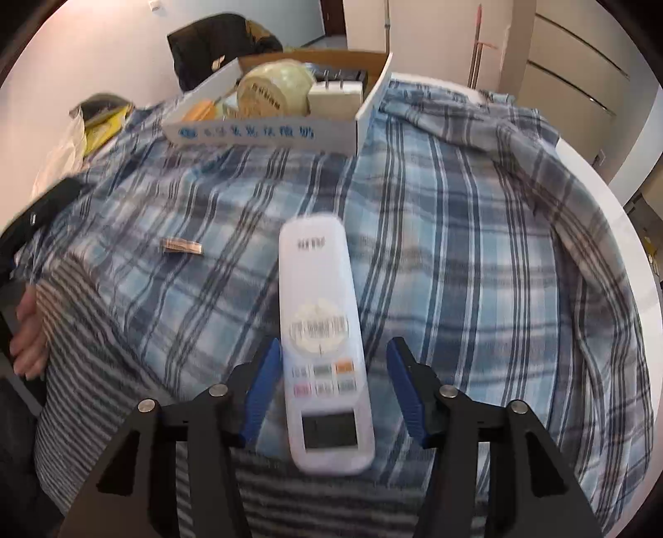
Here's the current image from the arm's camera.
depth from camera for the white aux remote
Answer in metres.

Roughly 0.096 m.

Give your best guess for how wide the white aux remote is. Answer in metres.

0.036 m, roughly.

